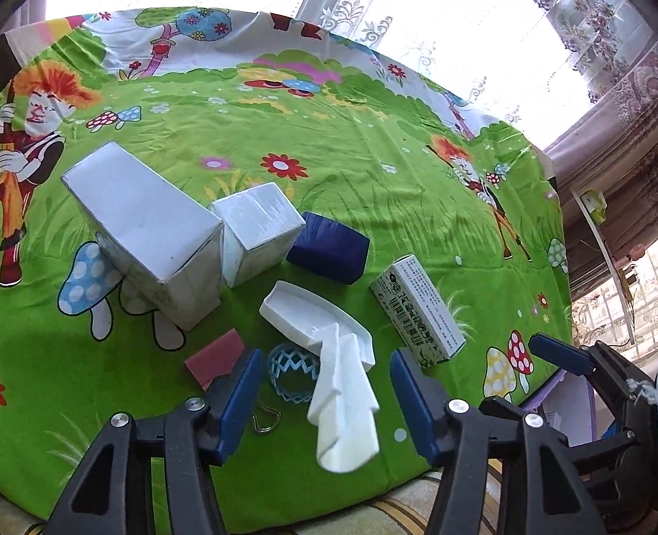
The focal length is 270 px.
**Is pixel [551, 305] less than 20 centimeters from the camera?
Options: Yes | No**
No

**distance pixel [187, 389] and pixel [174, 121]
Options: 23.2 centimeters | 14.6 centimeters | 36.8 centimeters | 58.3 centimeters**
23.2 centimeters

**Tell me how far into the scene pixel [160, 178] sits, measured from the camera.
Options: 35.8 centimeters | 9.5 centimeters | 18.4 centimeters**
9.5 centimeters

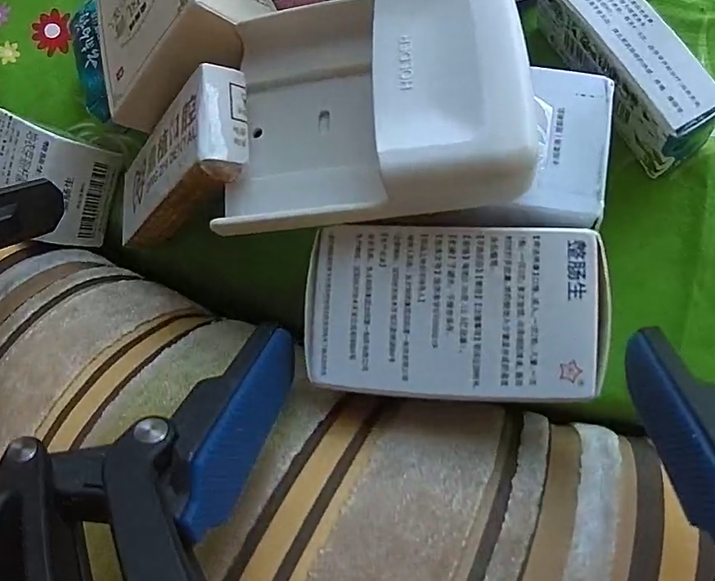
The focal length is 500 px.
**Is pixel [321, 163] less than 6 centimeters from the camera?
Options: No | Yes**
No

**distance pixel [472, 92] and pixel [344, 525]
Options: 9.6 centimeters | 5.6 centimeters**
9.6 centimeters

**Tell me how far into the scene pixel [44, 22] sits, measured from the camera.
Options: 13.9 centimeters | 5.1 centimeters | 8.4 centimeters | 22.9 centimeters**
22.9 centimeters

